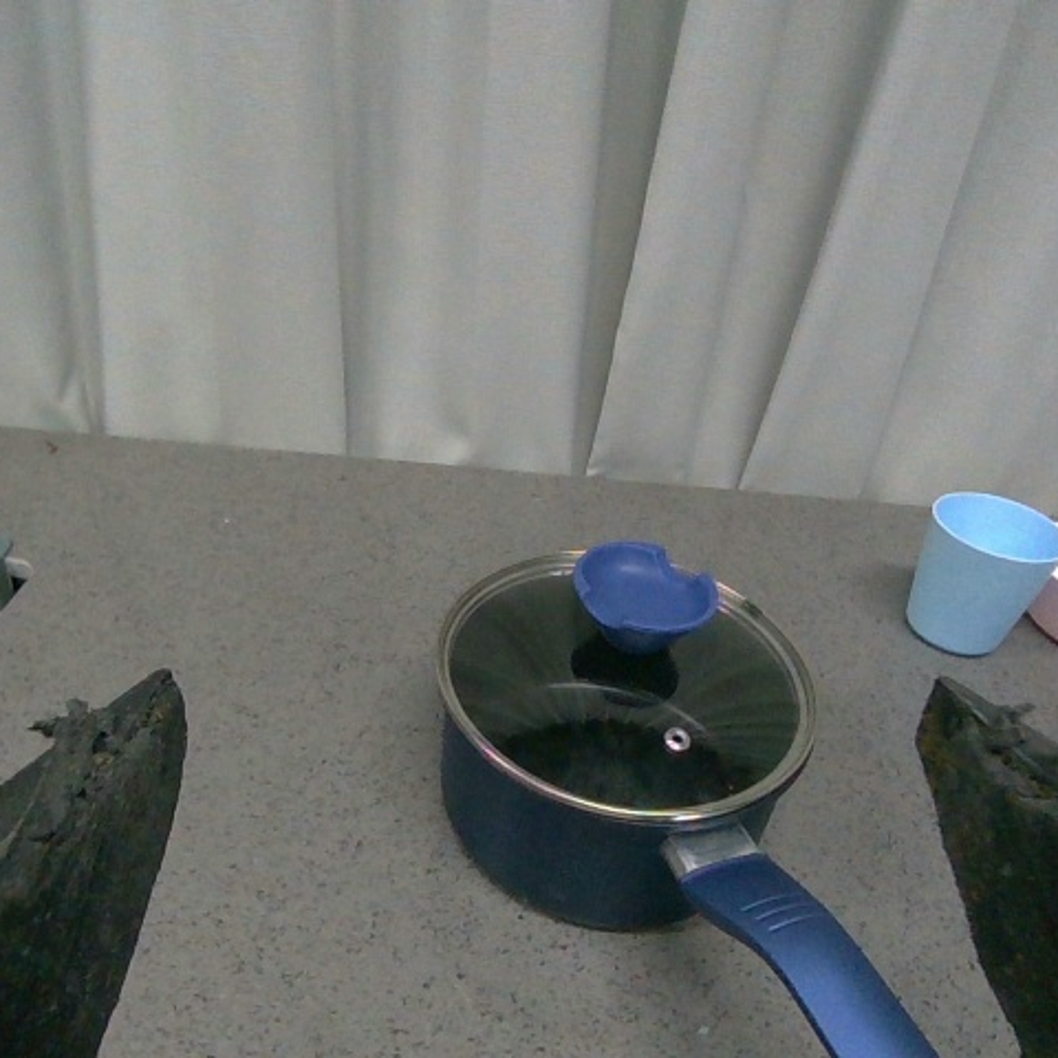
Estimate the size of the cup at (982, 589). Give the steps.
Actual size ≈ 10.3 cm
Endpoints: (966, 652), (1007, 499)
Size in the image = √((1007 − 966)² + (652 − 499)²) = 158 px
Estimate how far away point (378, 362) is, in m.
0.69
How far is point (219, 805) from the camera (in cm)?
42.4
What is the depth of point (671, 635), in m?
0.35
